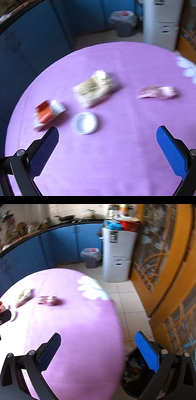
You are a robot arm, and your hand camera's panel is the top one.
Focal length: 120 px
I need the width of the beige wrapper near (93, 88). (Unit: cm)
approx. 8.0 centimetres
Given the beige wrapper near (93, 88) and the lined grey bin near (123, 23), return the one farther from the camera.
the lined grey bin
